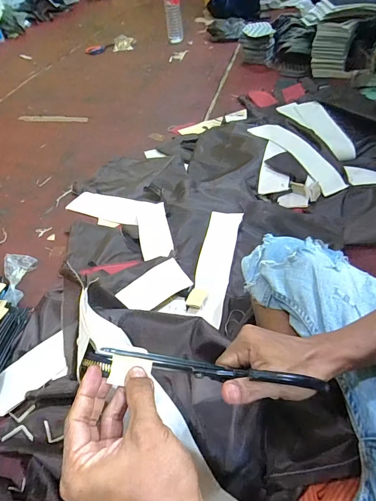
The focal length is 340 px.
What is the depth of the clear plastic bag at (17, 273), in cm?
76.6
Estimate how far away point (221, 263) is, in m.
0.69
